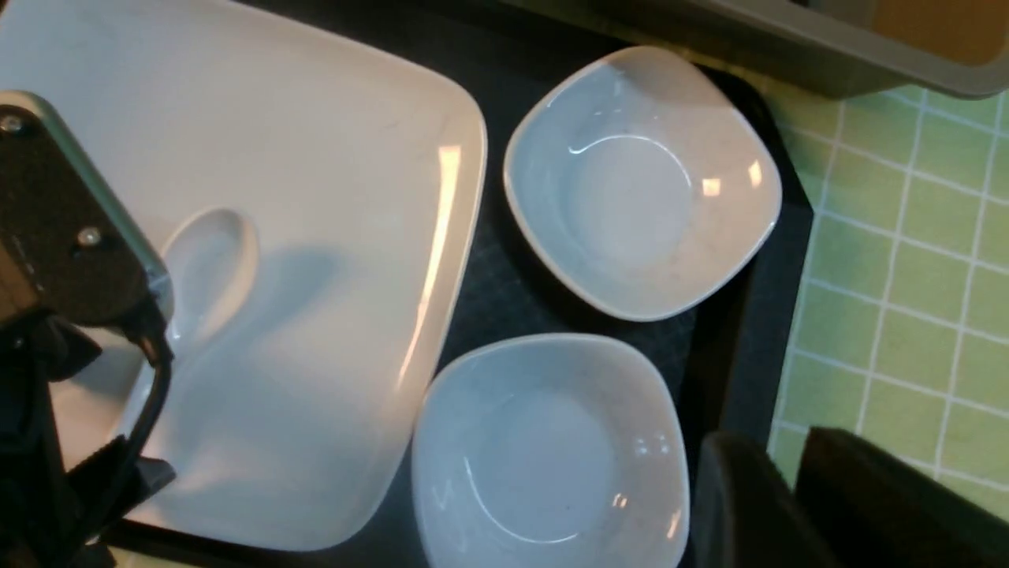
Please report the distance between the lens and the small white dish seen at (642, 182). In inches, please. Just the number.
14.8
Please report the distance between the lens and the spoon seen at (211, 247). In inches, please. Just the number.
13.4
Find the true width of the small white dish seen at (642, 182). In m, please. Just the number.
0.127
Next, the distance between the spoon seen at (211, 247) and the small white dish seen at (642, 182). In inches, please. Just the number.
8.5
